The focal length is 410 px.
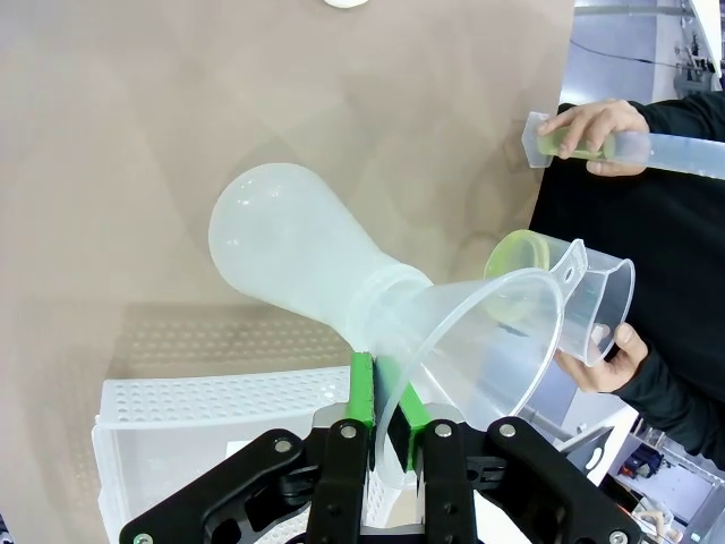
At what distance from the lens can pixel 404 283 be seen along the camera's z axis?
0.168 metres

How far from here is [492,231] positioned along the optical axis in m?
0.458

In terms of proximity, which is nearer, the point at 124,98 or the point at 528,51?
the point at 124,98

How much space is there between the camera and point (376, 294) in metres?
0.169

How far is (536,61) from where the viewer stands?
0.418 metres

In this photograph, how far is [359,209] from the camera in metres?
0.355

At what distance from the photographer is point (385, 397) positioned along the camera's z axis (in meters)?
0.124

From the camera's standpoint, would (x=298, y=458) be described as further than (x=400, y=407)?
No

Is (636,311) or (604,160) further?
(636,311)

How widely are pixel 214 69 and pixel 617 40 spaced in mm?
2889

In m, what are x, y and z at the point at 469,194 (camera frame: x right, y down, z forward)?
(0.111, -0.091, 0.421)

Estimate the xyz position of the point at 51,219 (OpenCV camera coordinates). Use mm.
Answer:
(-213, -41, 221)

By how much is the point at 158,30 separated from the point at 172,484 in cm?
38.6

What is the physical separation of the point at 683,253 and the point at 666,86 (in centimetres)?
362.5

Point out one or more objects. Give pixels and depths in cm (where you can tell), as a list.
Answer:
- flask [290,255]
- funnel [476,339]: 17.7 cm

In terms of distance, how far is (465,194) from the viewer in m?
0.417

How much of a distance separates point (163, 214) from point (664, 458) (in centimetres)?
810.9

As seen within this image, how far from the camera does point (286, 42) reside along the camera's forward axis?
0.271 m
